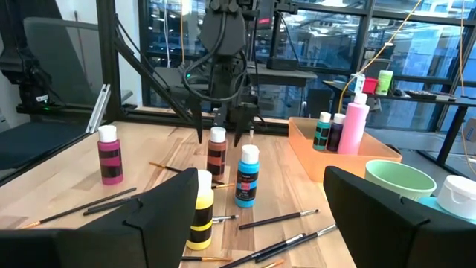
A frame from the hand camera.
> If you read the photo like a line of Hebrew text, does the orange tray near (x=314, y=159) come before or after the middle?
Before
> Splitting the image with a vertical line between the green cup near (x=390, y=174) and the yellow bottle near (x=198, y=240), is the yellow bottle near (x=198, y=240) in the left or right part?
Left
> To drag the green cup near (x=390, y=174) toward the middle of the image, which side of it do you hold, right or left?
Left
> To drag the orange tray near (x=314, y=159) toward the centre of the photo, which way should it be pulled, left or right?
Left
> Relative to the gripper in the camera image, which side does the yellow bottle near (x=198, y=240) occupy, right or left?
Left
